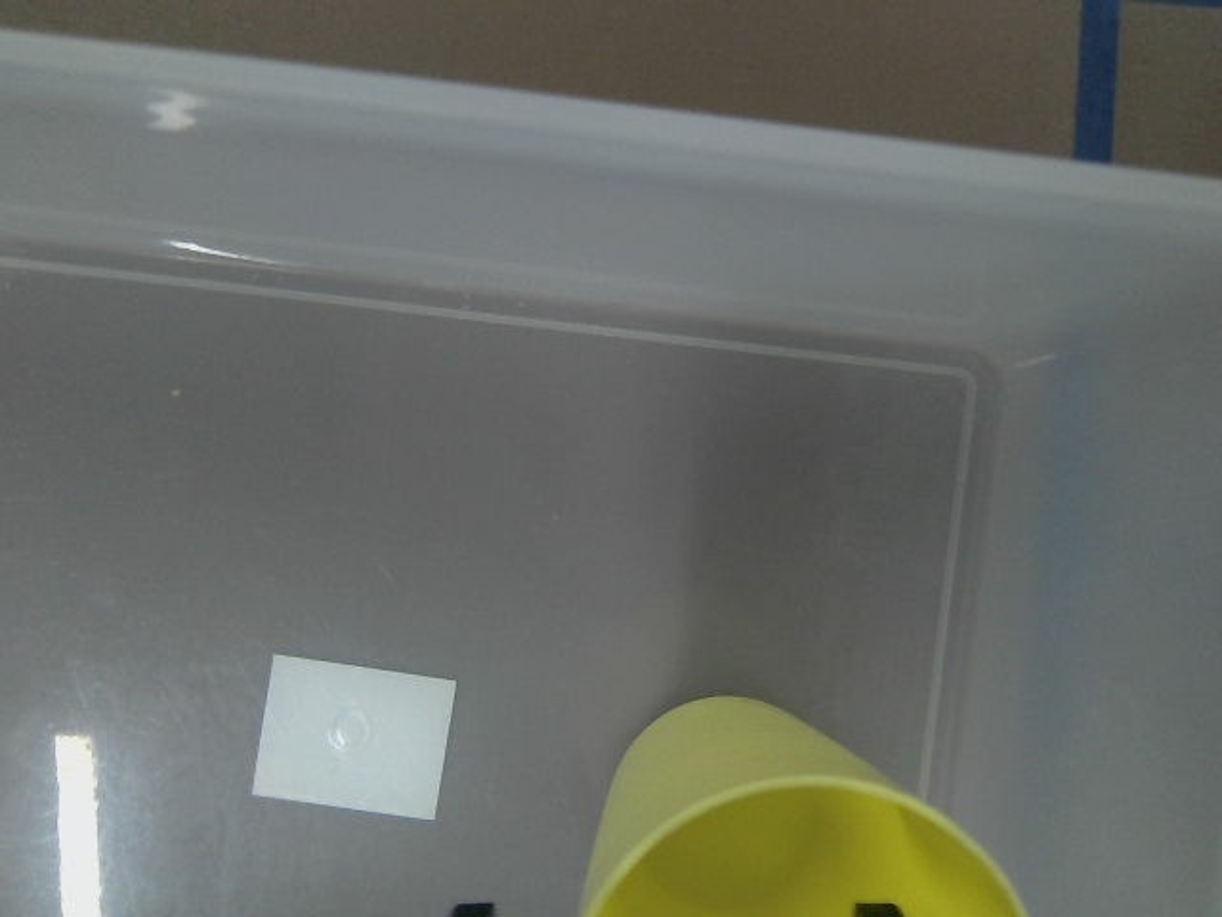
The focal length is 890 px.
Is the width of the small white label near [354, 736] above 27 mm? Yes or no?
yes
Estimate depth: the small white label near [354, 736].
Approximately 21.8 cm.
